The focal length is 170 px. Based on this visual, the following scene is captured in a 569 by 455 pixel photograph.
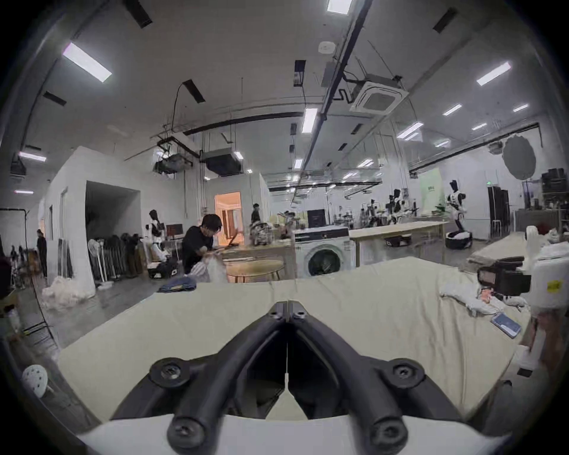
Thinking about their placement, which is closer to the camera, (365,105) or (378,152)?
(365,105)

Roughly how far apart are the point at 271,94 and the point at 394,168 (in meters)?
5.52

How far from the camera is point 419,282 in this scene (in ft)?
2.31

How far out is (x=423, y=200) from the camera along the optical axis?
4230mm

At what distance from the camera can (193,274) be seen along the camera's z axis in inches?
65.34

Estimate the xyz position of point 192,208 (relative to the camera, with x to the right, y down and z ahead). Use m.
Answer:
(-3.528, -0.759, 5.800)

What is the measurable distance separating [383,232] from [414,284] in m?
1.15

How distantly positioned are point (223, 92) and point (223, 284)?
18.895 ft

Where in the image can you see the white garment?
[462,295]

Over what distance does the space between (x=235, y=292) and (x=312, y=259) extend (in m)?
0.96

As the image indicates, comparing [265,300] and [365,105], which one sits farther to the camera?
[365,105]

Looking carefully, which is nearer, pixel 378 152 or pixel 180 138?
pixel 180 138

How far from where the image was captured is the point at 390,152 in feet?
18.88

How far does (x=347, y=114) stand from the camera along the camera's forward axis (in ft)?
19.12

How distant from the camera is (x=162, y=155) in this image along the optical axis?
4.46 metres

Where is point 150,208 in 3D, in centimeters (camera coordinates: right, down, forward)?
(-417.1, -61.0, 416.2)

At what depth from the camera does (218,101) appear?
14.438 feet

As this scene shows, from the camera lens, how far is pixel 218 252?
172.4cm
